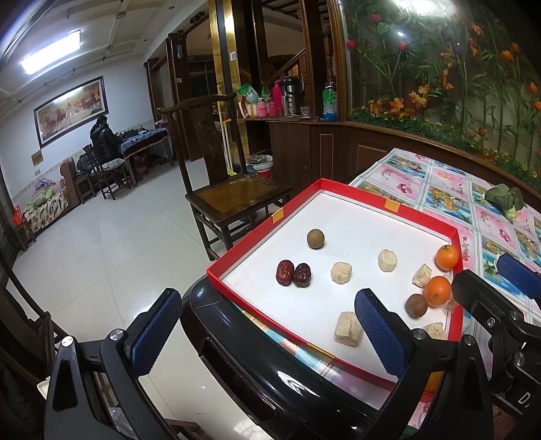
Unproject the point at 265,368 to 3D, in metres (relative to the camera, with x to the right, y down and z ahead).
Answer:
(-0.003, 0.121, 0.154)

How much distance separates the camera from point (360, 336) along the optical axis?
151 mm

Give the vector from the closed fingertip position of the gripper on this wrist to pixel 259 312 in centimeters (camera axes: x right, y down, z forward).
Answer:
(-0.8, 3.8, 4.1)

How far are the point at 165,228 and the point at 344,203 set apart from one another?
1.777 metres

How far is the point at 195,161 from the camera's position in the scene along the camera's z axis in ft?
10.968

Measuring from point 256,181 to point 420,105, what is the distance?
1182mm

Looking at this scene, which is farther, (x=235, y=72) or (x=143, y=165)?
(x=143, y=165)

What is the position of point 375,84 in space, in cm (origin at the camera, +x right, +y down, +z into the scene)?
(74.2, -100.7, 105.1)

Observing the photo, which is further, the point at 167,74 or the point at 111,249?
the point at 167,74

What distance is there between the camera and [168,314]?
87mm

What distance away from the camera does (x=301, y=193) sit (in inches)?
12.47

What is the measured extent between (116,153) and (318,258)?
138.26 inches

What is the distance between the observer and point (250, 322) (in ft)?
0.629

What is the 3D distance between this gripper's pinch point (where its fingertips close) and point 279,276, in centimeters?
8.4

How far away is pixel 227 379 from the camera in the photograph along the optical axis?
6.18 inches

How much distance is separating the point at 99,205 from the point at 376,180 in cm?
354.5

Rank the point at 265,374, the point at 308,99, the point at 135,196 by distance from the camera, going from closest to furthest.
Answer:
the point at 265,374 < the point at 308,99 < the point at 135,196

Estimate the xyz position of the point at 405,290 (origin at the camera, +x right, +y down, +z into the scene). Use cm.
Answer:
(15.5, 6.9, 19.2)

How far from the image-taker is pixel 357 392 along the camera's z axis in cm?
12.4

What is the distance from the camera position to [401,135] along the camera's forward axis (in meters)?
1.024

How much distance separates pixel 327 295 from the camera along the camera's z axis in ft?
0.661

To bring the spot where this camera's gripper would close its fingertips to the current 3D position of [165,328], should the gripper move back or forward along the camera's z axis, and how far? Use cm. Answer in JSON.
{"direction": "back", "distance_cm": 4.8}

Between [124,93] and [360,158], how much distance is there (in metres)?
4.859

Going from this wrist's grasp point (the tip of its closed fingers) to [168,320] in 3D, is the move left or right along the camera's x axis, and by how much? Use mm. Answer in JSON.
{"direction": "left", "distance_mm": 48}

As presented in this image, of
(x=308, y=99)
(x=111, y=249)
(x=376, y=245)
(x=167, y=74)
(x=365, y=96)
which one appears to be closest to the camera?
(x=376, y=245)

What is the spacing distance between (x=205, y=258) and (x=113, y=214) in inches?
69.76

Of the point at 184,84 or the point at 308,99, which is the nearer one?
the point at 308,99
